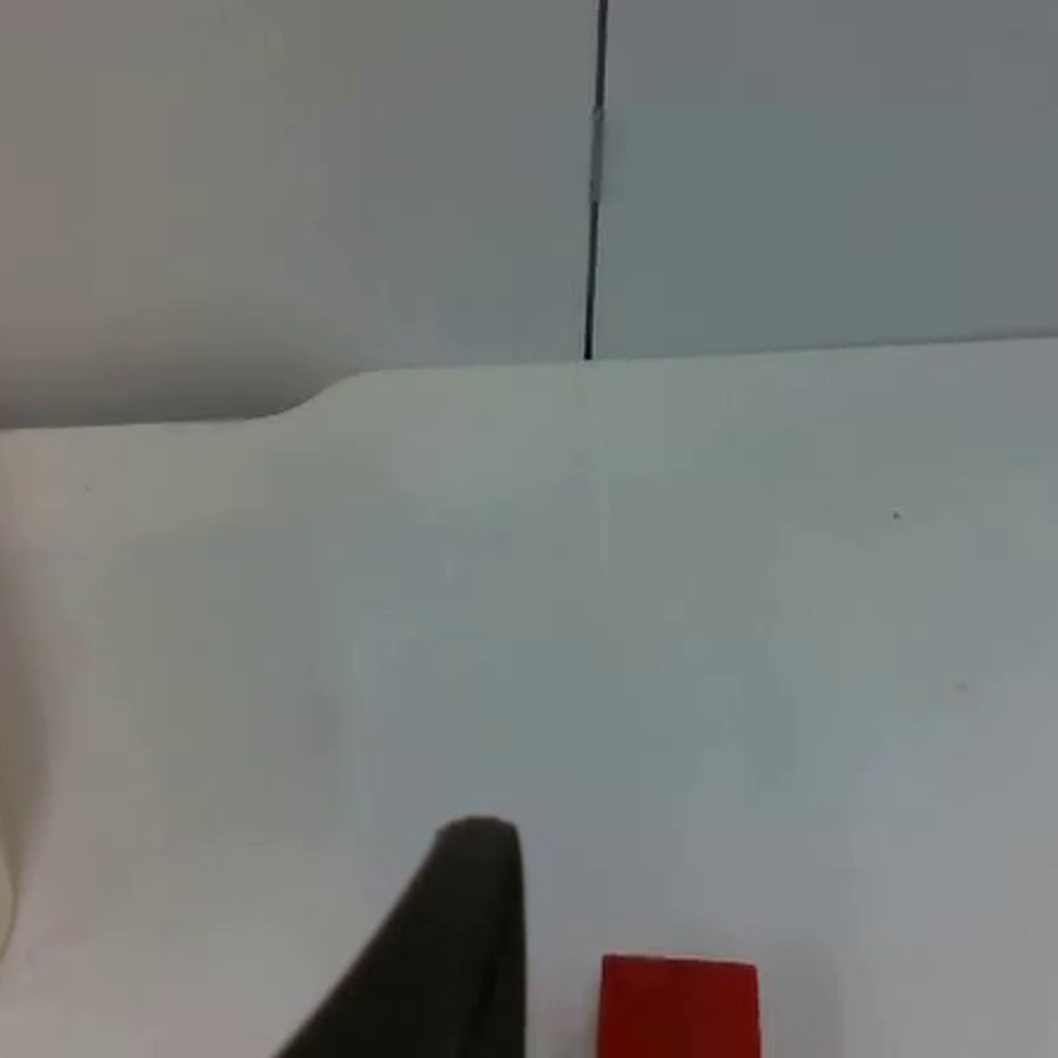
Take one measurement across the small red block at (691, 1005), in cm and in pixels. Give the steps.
Actual span ≈ 4.9 cm
Endpoints: (599, 1005), (758, 1005)
Span in pixels = 758 - 599 = 159 px
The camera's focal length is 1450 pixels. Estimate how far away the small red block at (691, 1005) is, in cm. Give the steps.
Depth = focal length * actual span / span in pixels = 1450 * 4.9 / 159 = 44.7 cm
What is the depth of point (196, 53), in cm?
53.9
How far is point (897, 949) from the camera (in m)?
0.506
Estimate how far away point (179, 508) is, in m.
0.626
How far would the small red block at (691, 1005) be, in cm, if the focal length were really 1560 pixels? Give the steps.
Depth = focal length * actual span / span in pixels = 1560 * 4.9 / 159 = 48.1 cm
